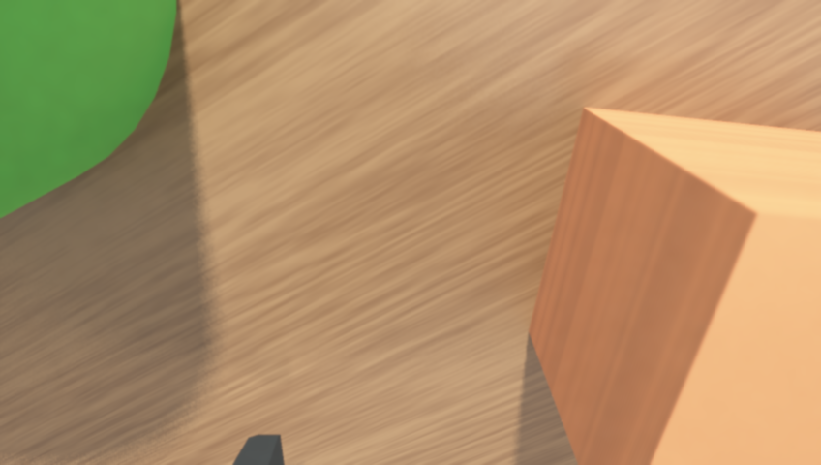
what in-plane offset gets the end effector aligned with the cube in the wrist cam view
0.9 in right and 2.0 in up.
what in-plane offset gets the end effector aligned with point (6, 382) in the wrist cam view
4.2 in left and 0.0 in up.
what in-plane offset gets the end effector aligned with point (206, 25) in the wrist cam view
1.8 in left and 3.1 in up.
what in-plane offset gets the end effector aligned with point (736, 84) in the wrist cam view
2.0 in right and 2.7 in up.
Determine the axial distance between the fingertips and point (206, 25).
0.8 in.
